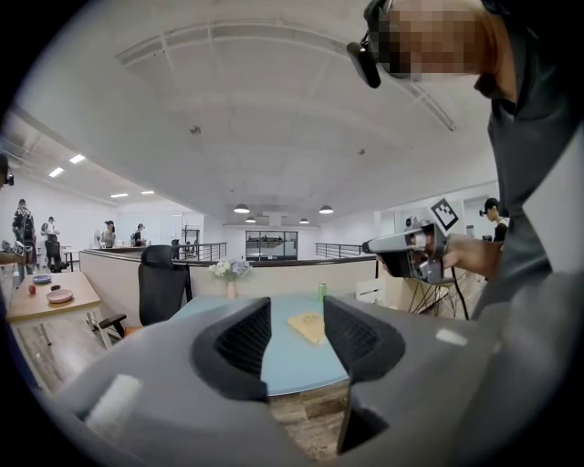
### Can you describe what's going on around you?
I'm in a bright, open indoor space with white walls and a high white ceiling, facing a light blue table with flowers on it. A person in dark clothing and a headset stands close by on the right, holding a gripper-like device. More people are standing in the background on the left, near another table.

### Tell me the distance from the viewpoint to the point at pixel (309,327). (Unit: feet) Leave out the unit.
1.9

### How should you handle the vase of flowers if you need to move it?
Grip the vase gently around its body and keep it upright so the flowers don't spill or get crushed.

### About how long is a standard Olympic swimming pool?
50 metres

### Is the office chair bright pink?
No, the office chair is black.

### Could you work out the distance between the point at pixel (309,327) and the point at (369,214), in feet? Leave out the unit.
16.6

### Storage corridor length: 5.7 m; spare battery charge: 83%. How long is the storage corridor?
The storage corridor is 5.7 m long.

